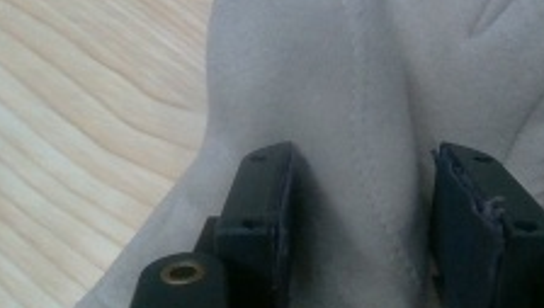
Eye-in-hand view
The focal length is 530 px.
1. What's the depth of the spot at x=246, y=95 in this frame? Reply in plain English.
Close to 11.8 cm.
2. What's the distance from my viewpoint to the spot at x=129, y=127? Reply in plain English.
It's 14.4 cm away.
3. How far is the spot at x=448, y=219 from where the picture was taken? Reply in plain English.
Somewhere near 8.9 cm.
